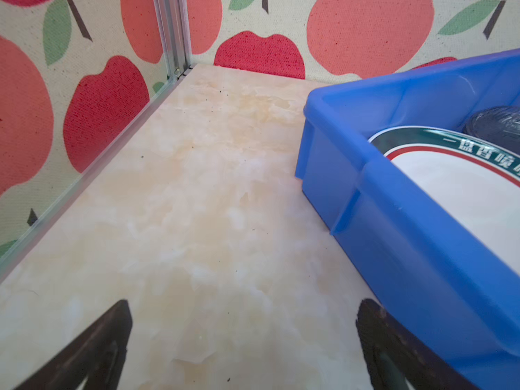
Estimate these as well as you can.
The blue plastic bin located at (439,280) on the left side of the tool? Return a boolean. False
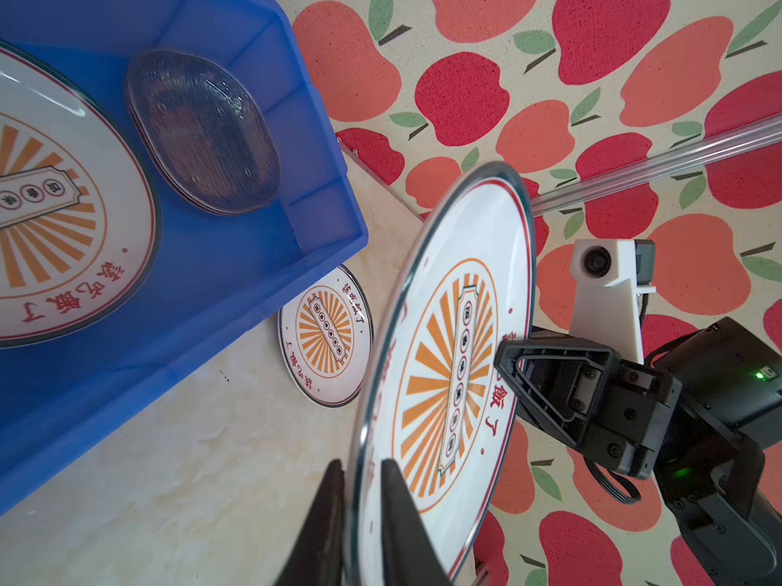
The blue plastic bin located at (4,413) on the left side of the tool? Return a boolean. True
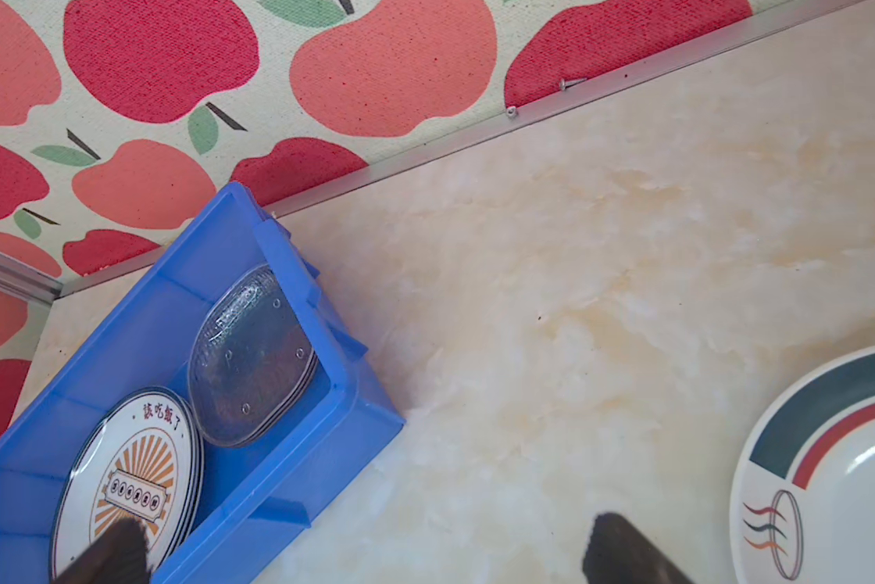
The blue plastic bin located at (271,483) on the left side of the tool? Return a boolean. True
